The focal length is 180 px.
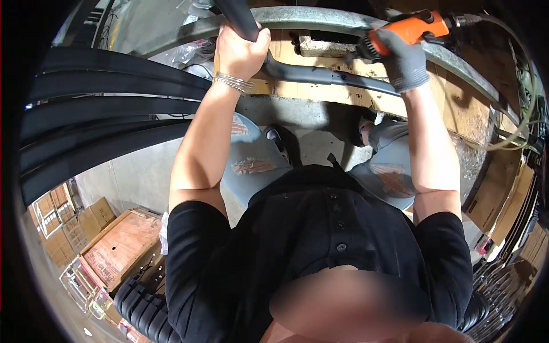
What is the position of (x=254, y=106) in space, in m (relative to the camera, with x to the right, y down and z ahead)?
(-0.142, -0.290, 0.702)

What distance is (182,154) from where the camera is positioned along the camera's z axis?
0.717 ft

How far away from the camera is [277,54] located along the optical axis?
387 mm

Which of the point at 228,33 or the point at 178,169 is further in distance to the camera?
the point at 178,169

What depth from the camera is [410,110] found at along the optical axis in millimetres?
214

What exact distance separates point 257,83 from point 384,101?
1.135 feet

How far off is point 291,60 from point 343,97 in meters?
0.167

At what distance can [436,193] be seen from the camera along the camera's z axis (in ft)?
0.674

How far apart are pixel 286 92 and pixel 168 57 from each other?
0.736 m

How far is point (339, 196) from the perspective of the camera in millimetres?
216

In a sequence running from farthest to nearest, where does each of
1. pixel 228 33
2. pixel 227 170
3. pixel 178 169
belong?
pixel 227 170 → pixel 178 169 → pixel 228 33

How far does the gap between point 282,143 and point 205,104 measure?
0.484 metres

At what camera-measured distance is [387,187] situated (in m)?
0.334

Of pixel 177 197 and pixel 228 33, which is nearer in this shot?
pixel 228 33

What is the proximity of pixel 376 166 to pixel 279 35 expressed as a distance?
0.418 metres

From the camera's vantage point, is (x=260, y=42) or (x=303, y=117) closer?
(x=260, y=42)

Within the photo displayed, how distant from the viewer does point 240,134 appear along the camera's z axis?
15.43 inches

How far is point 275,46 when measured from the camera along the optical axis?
37.9cm

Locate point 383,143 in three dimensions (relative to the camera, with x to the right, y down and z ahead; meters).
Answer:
(0.228, -0.073, 0.373)

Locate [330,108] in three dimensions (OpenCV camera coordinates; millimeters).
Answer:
(172, -267, 665)

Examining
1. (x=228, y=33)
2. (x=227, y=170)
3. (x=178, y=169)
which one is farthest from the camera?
(x=227, y=170)

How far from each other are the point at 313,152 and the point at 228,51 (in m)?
0.592

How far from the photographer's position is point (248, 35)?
17.7 centimetres
